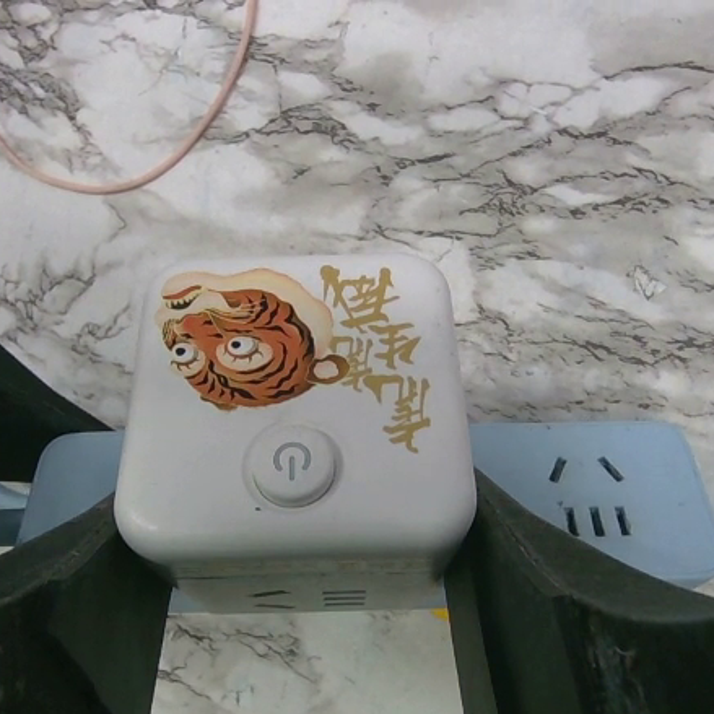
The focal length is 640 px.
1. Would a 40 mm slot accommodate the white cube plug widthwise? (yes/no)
No.
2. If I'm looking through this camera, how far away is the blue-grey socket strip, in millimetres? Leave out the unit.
149
